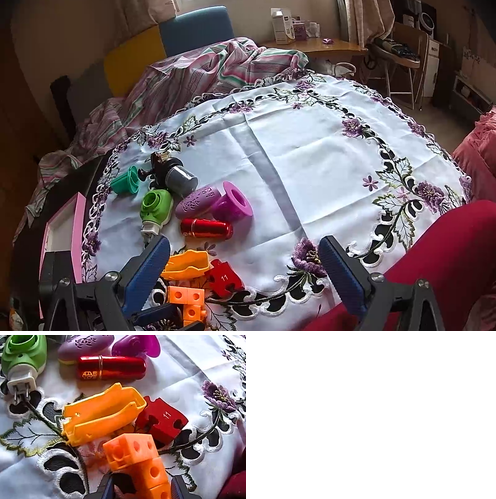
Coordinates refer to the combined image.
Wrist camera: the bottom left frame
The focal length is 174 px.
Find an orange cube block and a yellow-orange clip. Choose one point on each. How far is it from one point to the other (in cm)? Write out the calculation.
Orange cube block: pixel (143, 465), depth ~ 12.2 cm
Yellow-orange clip: pixel (101, 414), depth ~ 14.1 cm
Offset across the image ~ 5.2 cm
Depth offset = 14.1 - 12.2 = 1.9 cm
Distance = sqrt(offset across the image**2 + depth offset**2) = sqrt(5.2**2 + 1.9**2) = 5.5 cm
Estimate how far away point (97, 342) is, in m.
0.171
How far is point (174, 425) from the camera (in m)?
0.161
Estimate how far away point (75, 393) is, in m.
0.158
